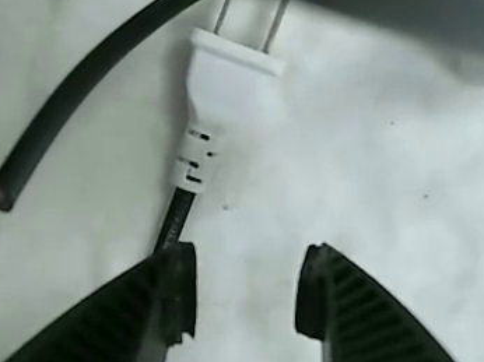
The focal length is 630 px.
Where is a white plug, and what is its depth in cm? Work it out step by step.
Position in the image: (231, 78)
Edges: (189, 110), (268, 122)
Size in pixels = √((268 − 189)² + (122 − 110)²) = 80 px
Actual size ≈ 2.0 cm
Distance = focal length × actual size ÷ size in pixels = 630 × 2.0 ÷ 80 = 15.8 cm
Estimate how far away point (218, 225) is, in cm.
16.3
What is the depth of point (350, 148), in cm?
15.8
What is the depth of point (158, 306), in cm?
11.7
